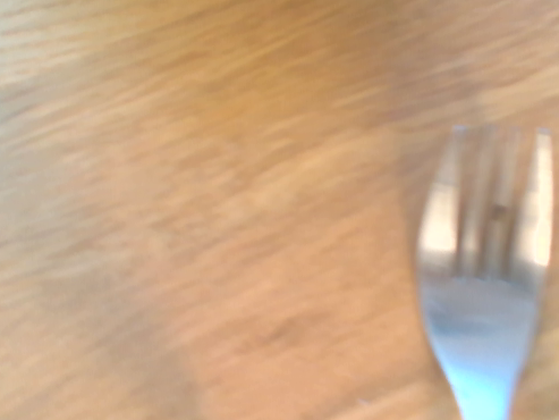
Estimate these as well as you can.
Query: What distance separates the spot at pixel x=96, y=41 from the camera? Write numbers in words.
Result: Twenty centimetres
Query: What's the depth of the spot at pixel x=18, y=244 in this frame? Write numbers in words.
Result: Twenty centimetres
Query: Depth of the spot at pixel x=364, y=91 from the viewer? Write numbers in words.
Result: Twenty centimetres
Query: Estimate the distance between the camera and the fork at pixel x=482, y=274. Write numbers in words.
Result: Twenty centimetres
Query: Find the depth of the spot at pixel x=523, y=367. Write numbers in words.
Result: Twenty centimetres
